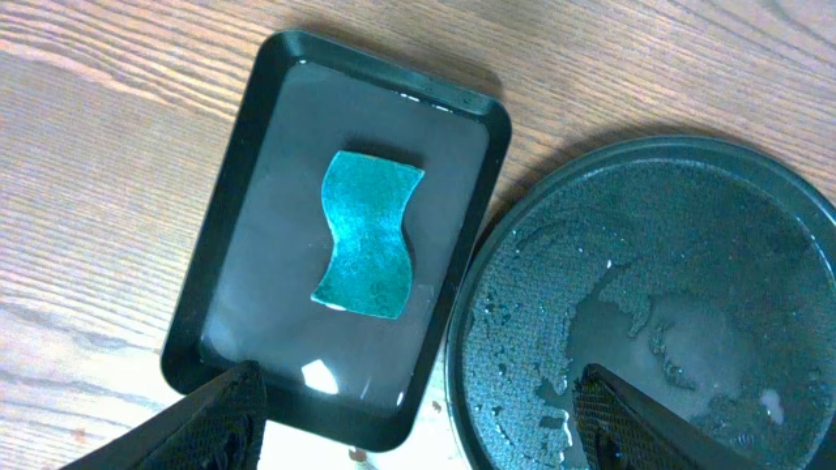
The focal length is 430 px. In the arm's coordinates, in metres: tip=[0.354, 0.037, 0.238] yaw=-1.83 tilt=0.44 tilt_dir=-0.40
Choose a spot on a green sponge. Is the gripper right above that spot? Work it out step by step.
Green sponge: pixel (370, 183)
Where the gripper would land: (399, 276)
Offset right in the picture ≈ -0.022 m
Offset up in the picture ≈ 0.068 m
Picture right, in the arm's axes = (cos(yaw), sin(yaw)) = (cos(-1.83), sin(-1.83)) = (-0.256, -0.967)
Picture up, in the arm's axes = (-sin(yaw), cos(yaw)) = (0.967, -0.256)
Move = offset right × picture right + offset up × picture up = -0.022 × (-0.256, -0.967) + 0.068 × (0.967, -0.256) = (0.071, 0.004) m
New position = tip + move = (0.354, 0.037) + (0.071, 0.004) = (0.425, 0.041) m
Length of the move = √(0.071² + 0.004²) = 0.071 m
Lined up (within 0.02 m)? 0.071 ≥ 0.02, so no
